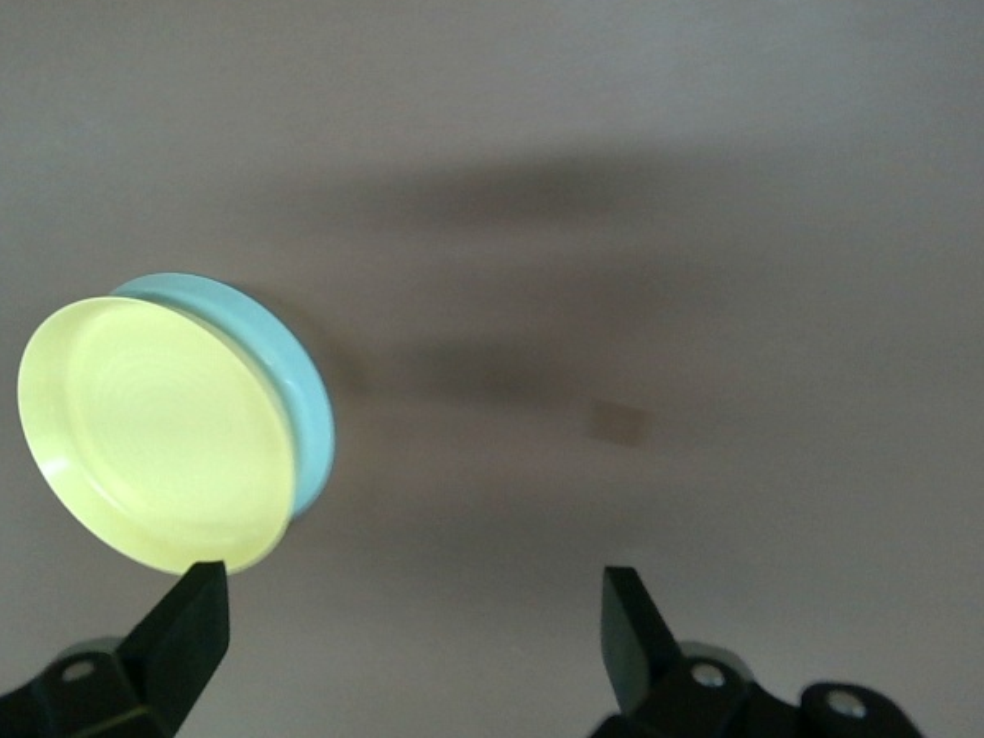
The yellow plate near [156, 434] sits 0.381 m from the camera.
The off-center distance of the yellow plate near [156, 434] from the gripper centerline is 0.171 m to the left.
